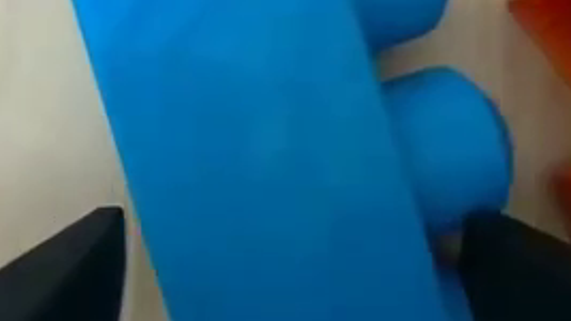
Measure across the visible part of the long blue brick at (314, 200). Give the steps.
True span: about 3.3 cm
Edges: (150, 255), (406, 171)
Span in pixels = sqrt((406 - 150)^2 + (255 - 171)^2) = 269 px
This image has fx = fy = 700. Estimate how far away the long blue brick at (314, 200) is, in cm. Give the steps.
Depth = focal length * true span / span in pixels = 700 * 3.3 / 269 = 8.6 cm
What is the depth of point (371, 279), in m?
0.087
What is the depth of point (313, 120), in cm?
8.5
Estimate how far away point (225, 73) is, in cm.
8.4
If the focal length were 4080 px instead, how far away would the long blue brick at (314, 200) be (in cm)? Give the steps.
Depth = focal length * true span / span in pixels = 4080 * 3.3 / 269 = 50.1 cm
